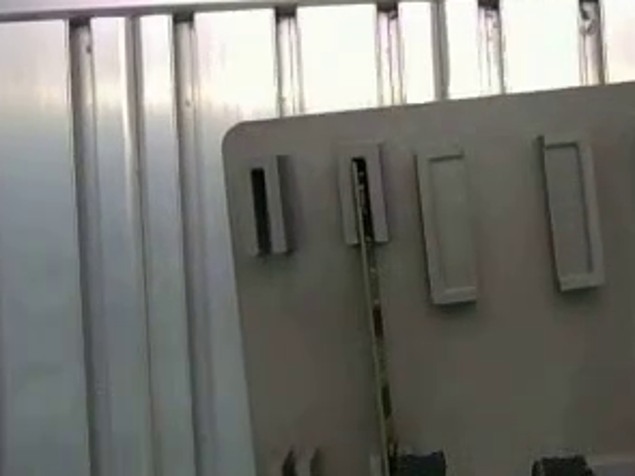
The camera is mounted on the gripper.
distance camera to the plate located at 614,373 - 12.5 inches
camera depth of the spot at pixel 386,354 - 12.9 inches
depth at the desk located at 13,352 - 13.8 inches
